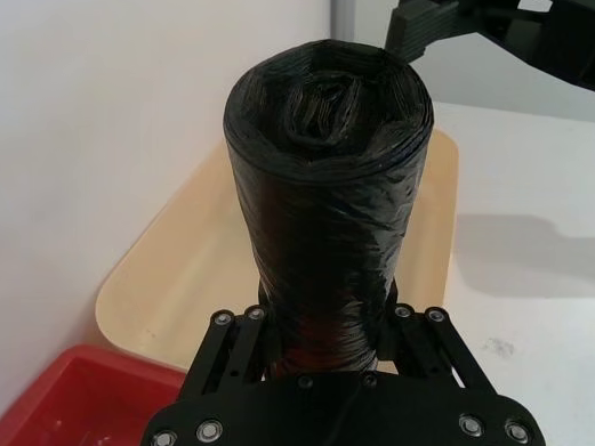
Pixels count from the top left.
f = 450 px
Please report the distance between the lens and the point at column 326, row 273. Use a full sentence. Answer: In camera coordinates, the point at column 326, row 273 has a depth of 106mm.
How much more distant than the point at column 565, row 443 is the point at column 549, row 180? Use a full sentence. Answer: Seen from the camera, the point at column 549, row 180 lies further off than the point at column 565, row 443 by about 241mm.
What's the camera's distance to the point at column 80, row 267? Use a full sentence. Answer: From the look of it, the point at column 80, row 267 is 303mm from the camera.
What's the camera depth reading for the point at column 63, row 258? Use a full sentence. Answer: The range from the camera to the point at column 63, row 258 is 286mm.
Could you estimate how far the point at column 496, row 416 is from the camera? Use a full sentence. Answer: Along the camera's viewing axis, the point at column 496, row 416 is 97mm out.
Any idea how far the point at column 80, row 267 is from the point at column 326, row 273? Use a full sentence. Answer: The point at column 326, row 273 lies at a distance from the point at column 80, row 267 of about 249mm.
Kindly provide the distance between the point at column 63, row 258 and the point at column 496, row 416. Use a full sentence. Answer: A string stretched from the point at column 63, row 258 to the point at column 496, row 416 would measure 270mm.
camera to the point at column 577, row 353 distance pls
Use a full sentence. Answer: The depth at the point at column 577, row 353 is 373mm.
